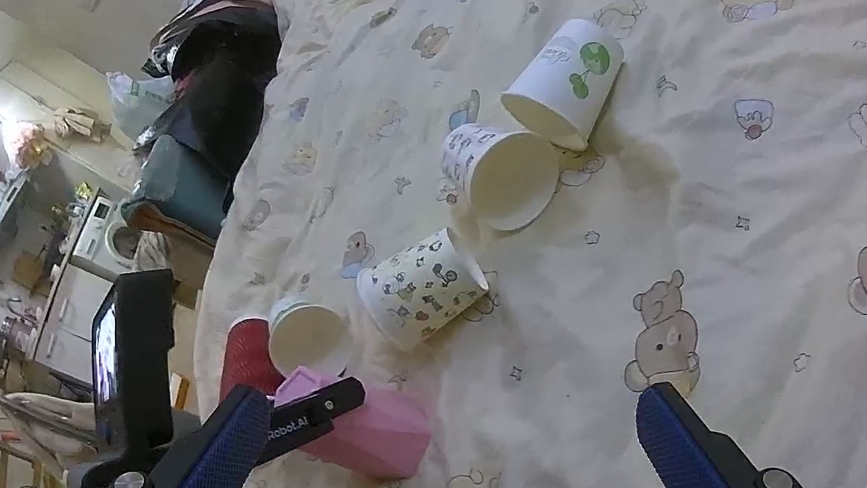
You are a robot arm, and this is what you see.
The width of the patterned cup @ x=411, y=293 is 75 mm.
Of the red cup @ x=250, y=366 and the washing machine @ x=108, y=244, the camera is farther from the washing machine.
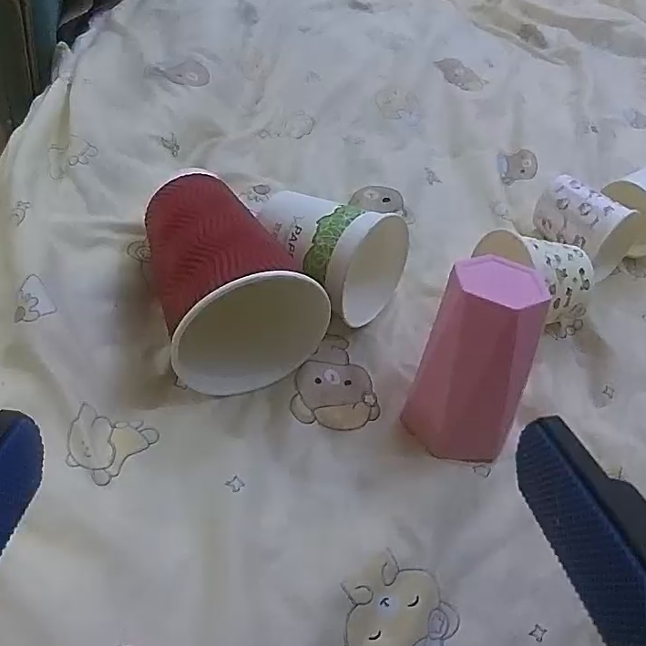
The width of the red cup @ x=240, y=316 is 72 mm.
Of the pink hexagonal cup @ x=484, y=341 and the patterned cup @ x=353, y=251, the camera is farther from the patterned cup.
